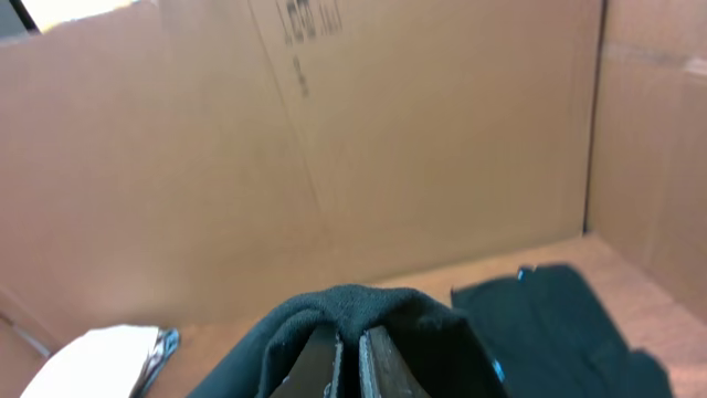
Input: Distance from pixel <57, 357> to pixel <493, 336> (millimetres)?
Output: 1017 mm
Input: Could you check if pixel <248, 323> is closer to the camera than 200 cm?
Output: yes
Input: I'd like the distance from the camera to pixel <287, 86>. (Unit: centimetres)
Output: 71 cm
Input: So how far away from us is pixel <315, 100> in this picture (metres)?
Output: 0.72 m
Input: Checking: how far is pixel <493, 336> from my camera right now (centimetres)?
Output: 73 cm
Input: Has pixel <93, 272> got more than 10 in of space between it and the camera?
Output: yes
